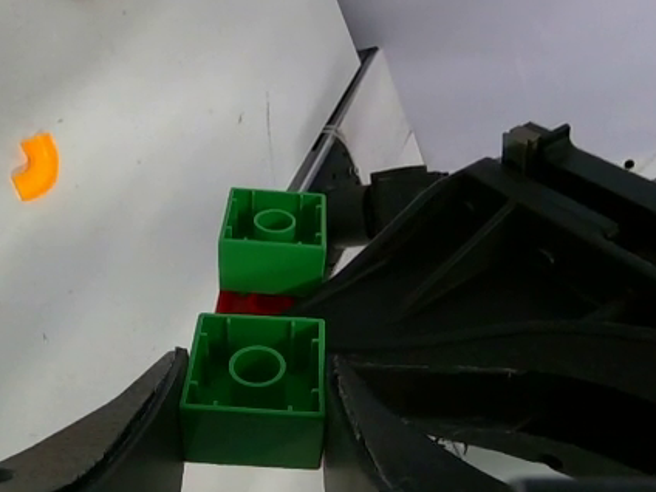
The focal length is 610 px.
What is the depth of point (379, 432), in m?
0.094
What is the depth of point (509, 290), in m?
0.159
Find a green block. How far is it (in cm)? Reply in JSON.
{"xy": [252, 396], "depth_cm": 13.3}
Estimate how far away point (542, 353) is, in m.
0.140
